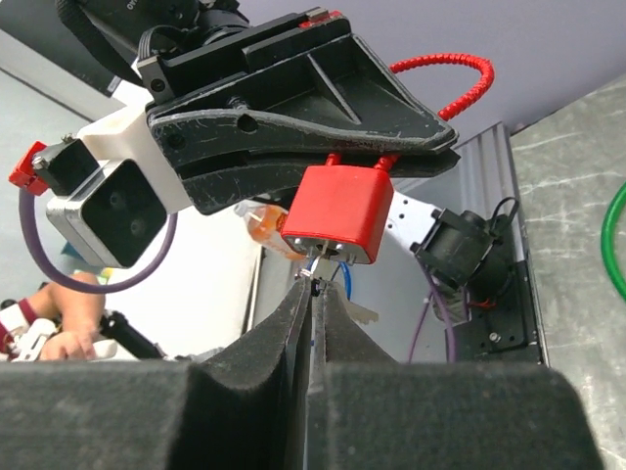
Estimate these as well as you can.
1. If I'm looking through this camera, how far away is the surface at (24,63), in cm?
258.0 centimetres.
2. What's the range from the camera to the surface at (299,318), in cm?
10.2 centimetres.
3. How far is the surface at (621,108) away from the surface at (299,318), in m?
0.632 metres.
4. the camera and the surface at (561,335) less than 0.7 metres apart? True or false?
True.
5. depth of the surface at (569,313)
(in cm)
47.2 centimetres.
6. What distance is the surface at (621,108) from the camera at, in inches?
21.3 inches.
